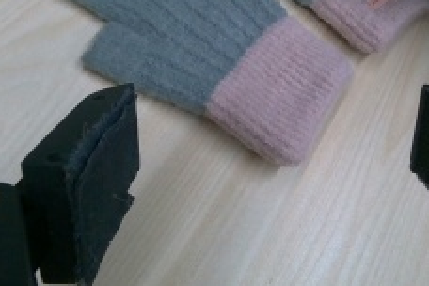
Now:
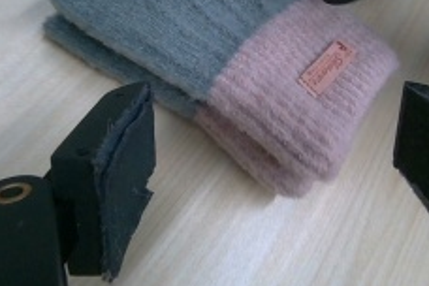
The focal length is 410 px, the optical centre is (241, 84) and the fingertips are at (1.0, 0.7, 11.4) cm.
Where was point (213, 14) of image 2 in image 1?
[200, 50]
